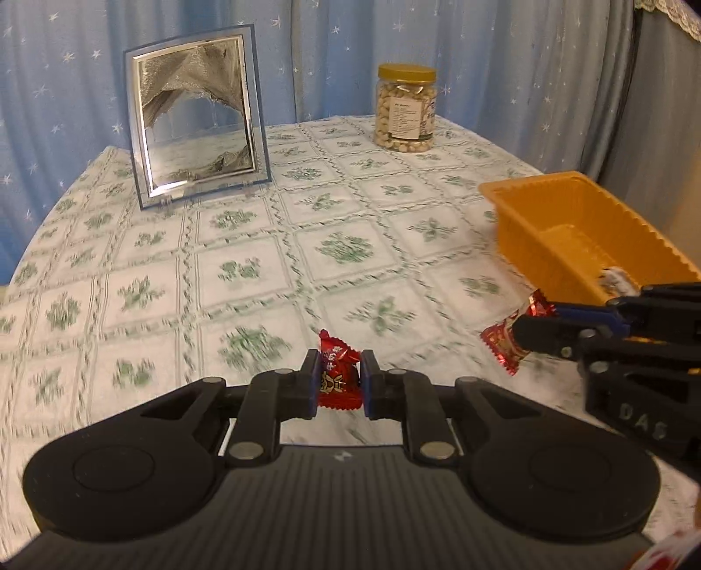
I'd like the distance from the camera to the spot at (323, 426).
18.6 centimeters

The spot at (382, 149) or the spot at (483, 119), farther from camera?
the spot at (483, 119)

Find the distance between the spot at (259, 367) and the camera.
21.7 centimeters

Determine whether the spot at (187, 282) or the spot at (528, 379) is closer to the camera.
the spot at (528, 379)

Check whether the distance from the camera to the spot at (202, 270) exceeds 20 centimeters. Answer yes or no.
yes

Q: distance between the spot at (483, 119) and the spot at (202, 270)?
91.5 centimeters

